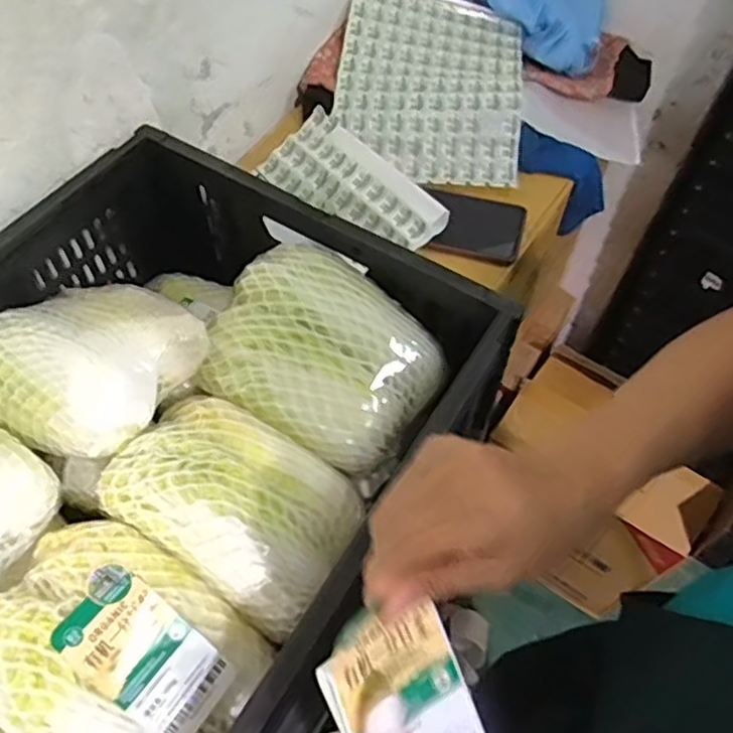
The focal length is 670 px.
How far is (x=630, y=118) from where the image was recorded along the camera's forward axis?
0.786 metres

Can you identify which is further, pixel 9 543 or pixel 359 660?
pixel 9 543

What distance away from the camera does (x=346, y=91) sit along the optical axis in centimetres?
76.0

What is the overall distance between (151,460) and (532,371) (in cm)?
78.3

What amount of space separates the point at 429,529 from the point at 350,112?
58.4cm

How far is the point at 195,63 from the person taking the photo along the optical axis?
2.163 feet

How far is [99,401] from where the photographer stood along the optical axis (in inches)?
18.15

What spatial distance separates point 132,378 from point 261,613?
187 millimetres

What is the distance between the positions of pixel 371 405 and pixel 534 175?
0.363 metres

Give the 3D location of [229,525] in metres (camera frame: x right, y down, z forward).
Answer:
(-0.093, 0.108, 0.453)

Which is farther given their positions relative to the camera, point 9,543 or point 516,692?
point 516,692

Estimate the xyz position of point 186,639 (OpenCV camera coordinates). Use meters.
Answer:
(-0.114, 0.173, 0.424)

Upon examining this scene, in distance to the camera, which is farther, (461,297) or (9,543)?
(461,297)

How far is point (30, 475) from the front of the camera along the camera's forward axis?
0.455 m

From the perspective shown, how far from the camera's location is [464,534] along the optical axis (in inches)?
11.24

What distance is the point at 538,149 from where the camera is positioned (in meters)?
0.727

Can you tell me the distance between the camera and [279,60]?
0.760 m

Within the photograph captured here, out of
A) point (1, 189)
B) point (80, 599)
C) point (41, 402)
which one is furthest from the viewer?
point (1, 189)

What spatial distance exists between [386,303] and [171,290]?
222mm

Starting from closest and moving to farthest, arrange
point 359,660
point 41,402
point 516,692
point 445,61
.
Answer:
point 359,660 → point 41,402 → point 445,61 → point 516,692

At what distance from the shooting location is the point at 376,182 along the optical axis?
69.0 cm

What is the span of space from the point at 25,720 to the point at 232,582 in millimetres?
137

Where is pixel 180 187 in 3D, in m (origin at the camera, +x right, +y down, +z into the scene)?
(-0.182, -0.175, 0.654)
